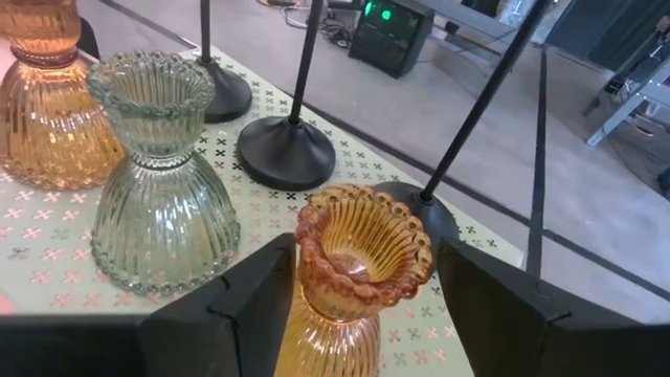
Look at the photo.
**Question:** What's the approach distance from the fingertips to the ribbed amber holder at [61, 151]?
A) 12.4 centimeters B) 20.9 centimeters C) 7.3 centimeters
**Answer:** C

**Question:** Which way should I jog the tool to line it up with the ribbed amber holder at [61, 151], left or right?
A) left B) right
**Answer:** A

